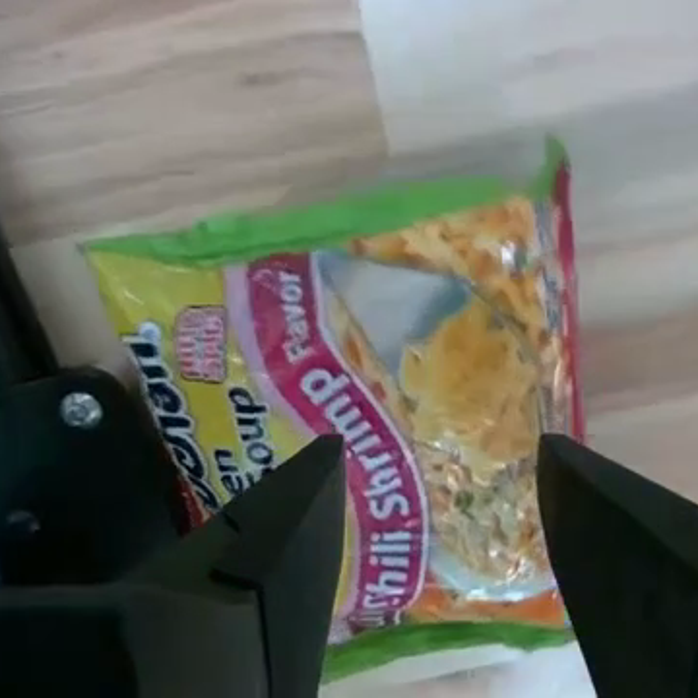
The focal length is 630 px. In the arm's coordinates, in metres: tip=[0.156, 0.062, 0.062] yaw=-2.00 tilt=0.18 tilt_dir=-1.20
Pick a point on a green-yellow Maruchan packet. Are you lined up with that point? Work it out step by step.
Green-yellow Maruchan packet: at (359, 317)
Spot straight below the gripper: (409, 406)
Error right in the picture ≈ -0.011 m
Error up in the picture ≈ 0.021 m
Picture right, in the arm's axes = (cos(yaw), sin(yaw)) = (cos(-2.00), sin(-2.00)) = (-0.416, -0.909)
Picture up, in the arm's axes = (-sin(yaw), cos(yaw)) = (0.909, -0.416)
Move = error right × picture right + error up × picture up = -0.011 × (-0.416, -0.909) + 0.021 × (0.909, -0.416) = (0.024, 0.001) m
Target = tip + move = (0.156, 0.062) + (0.024, 0.001) = (0.180, 0.063) m
Distance to move = √(0.024² + 0.001²) = 0.024 m
Lined up (within 0.02 m)? 0.024 ≥ 0.02, so no
